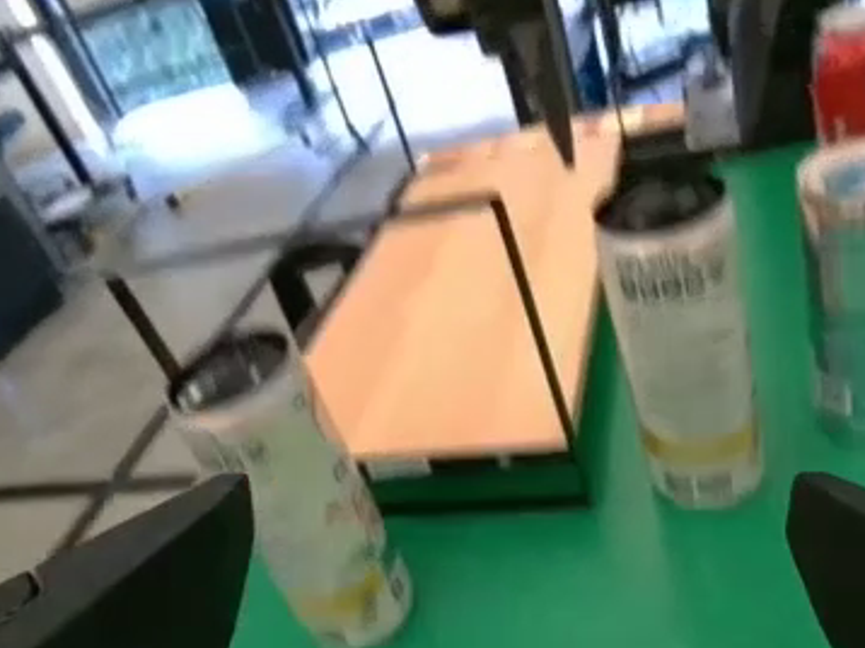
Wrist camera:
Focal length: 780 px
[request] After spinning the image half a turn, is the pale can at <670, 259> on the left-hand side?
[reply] yes
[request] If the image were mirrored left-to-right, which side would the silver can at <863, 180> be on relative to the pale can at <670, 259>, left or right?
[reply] left
